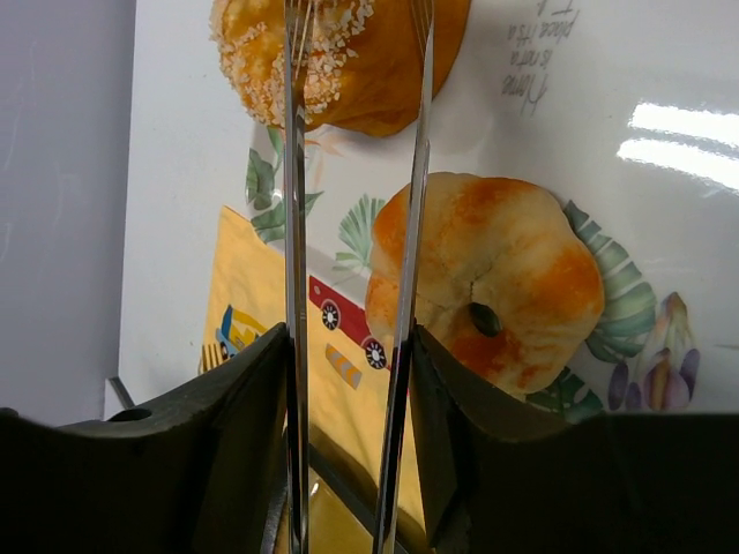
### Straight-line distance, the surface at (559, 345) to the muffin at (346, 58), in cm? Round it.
15 centimeters

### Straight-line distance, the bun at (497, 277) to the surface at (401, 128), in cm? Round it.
12 centimeters

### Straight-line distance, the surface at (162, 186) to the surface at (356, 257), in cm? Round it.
36 centimeters

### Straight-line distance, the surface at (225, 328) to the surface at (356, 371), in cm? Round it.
19 centimeters

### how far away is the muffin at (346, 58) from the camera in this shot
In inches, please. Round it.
8 inches

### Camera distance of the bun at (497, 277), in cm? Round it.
18 centimeters

